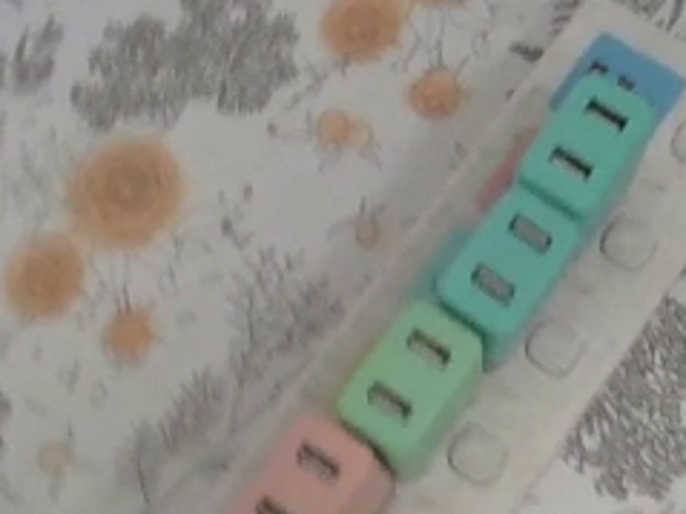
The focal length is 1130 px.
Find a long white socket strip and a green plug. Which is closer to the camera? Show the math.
Long white socket strip: pixel (486, 458), depth ≈ 34.1 cm
Green plug: pixel (414, 380), depth ≈ 30.2 cm
Compare the depths: 30.2 < 34.1
Closer: green plug
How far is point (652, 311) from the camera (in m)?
0.350
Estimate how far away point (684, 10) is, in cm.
40.7
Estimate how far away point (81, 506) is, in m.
0.377
